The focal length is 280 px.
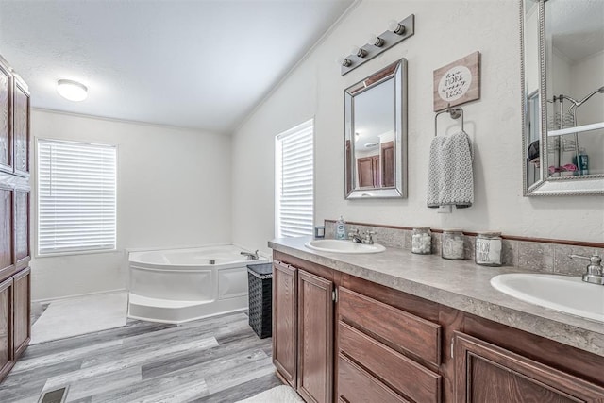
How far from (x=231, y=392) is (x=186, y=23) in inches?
104

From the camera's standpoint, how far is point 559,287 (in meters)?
0.94

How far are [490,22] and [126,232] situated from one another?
4.46 metres

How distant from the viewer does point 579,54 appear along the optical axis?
1.04 m

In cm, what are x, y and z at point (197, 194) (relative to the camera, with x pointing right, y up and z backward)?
(-166, 10, -449)

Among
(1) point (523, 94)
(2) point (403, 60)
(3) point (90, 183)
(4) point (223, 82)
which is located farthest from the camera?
(3) point (90, 183)

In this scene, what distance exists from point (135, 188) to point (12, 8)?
7.97ft

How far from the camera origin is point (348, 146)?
2.14m

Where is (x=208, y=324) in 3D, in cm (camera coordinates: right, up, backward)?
(-97, -127, -292)

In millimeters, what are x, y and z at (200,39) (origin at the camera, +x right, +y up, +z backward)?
(-827, 1323, -2303)

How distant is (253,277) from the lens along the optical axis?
2822mm

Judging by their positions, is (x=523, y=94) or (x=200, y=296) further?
(x=200, y=296)

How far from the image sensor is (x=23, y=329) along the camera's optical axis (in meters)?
2.32

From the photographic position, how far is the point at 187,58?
2561 mm

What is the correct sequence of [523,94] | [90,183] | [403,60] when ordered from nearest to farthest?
[523,94], [403,60], [90,183]

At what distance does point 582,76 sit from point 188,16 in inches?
90.2

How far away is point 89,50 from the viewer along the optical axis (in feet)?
7.85

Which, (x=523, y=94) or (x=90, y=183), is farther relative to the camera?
(x=90, y=183)

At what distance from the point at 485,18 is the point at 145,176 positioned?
4217 mm

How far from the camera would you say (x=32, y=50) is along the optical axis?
236 cm

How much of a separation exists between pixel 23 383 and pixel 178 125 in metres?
3.36

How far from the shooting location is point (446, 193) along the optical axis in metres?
1.38

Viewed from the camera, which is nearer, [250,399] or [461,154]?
[461,154]
